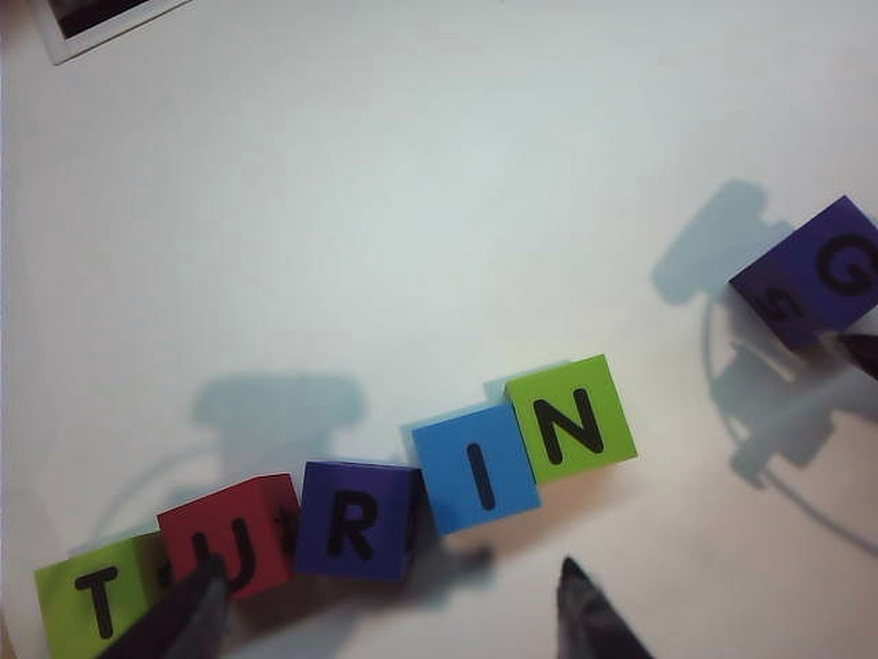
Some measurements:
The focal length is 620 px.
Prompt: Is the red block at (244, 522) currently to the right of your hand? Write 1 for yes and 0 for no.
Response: 0

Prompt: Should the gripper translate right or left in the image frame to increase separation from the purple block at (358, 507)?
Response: right

